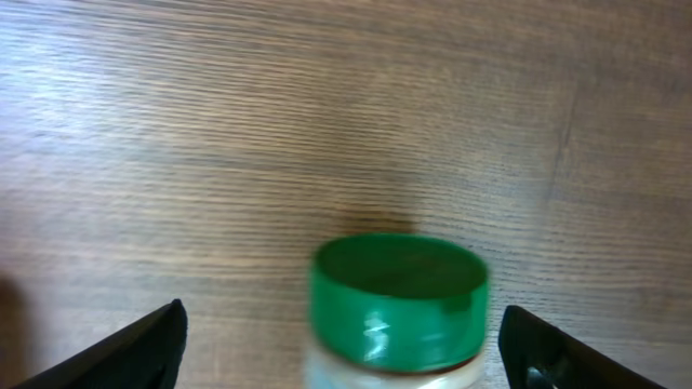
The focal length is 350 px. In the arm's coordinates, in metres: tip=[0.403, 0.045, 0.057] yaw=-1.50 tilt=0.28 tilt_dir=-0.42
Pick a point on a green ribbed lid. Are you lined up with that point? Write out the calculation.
Green ribbed lid: at (400, 282)
Going straight down, the gripper lands at: (332, 278)
Gap right in the image ≈ 0.024 m
Gap up in the image ≈ -0.001 m
Image right, in the arm's axes = (cos(yaw), sin(yaw)) = (cos(-1.50), sin(-1.50)) = (0.071, -0.997)
Image up, in the arm's axes = (-sin(yaw), cos(yaw)) = (0.997, 0.071)
Move = gap right × image right + gap up × image up = 0.024 × (0.071, -0.997) + (-0.001) × (0.997, 0.071) = (0.001, -0.024) m
Target = tip + move = (0.403, 0.045) + (0.001, -0.024) = (0.404, 0.021) m
Distance to move = √(0.001² + (-0.024)²) = 0.024 m
Lined up (within 0.02 m)? 0.024 ≥ 0.02, so no
